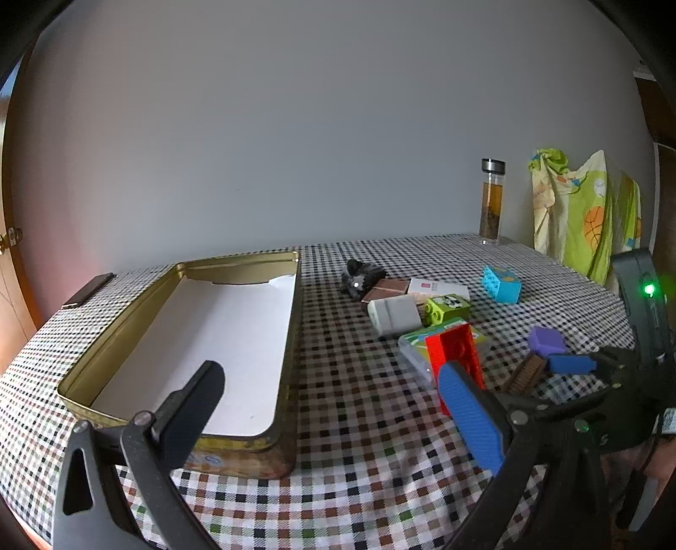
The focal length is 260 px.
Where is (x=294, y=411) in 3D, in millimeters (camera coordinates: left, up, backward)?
(24, -81, -157)

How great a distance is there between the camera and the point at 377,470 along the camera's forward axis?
127mm

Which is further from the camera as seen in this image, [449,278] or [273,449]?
[449,278]

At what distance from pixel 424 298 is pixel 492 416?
0.232 metres

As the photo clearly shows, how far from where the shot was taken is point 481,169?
0.551 metres

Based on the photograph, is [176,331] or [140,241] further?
[140,241]

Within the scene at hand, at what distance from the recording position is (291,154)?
47.4 cm

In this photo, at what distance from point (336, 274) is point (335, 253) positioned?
10.3cm

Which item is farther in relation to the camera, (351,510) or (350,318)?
(350,318)

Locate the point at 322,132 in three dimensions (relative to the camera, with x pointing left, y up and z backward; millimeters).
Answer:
(18, 322, -464)

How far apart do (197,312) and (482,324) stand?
0.344m

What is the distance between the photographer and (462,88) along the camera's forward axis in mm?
445

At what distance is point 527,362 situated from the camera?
6.67 inches

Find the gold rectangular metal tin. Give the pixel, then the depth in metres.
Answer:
(292, 339), 0.183 metres

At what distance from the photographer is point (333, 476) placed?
125 mm

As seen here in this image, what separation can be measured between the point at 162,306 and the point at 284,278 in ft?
0.582

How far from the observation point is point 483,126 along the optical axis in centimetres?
49.7

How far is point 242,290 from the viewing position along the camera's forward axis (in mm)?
350
